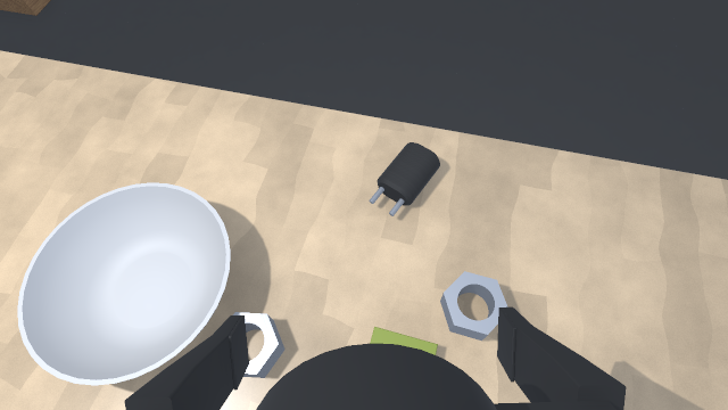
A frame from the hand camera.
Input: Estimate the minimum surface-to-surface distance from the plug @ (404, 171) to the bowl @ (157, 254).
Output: ~0.109 m
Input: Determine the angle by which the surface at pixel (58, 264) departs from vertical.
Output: ~32 degrees
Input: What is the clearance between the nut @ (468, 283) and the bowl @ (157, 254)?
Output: ~0.145 m
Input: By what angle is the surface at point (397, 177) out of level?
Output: ~2 degrees
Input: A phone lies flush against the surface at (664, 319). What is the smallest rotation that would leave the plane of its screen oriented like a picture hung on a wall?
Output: ~90 degrees
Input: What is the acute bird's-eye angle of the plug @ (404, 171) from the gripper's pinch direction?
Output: ~52 degrees
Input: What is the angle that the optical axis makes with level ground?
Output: ~61 degrees
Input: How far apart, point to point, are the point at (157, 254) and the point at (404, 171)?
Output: ~0.203 m
